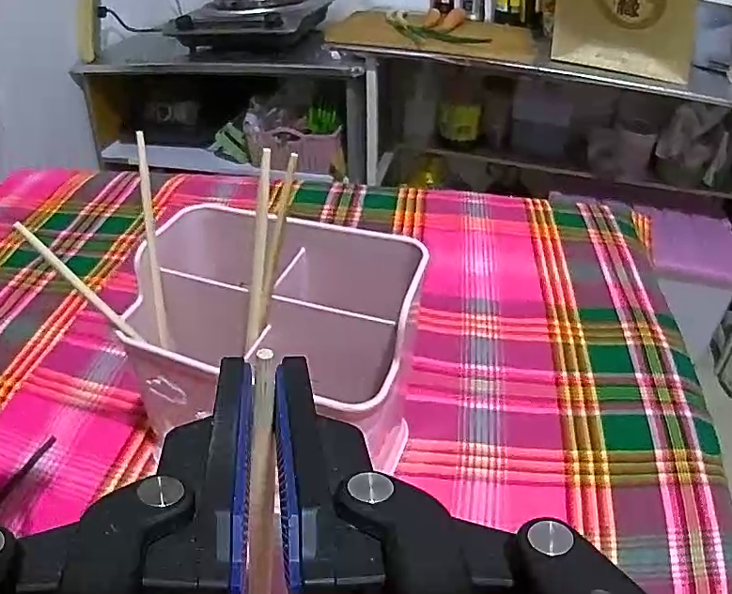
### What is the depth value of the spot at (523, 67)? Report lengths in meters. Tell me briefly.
1.02m.

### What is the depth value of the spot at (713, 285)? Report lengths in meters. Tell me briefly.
1.20m.

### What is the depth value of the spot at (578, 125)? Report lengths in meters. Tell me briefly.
1.41m.

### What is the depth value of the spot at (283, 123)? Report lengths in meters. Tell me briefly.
1.26m.

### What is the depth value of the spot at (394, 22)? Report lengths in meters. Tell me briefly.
1.19m.

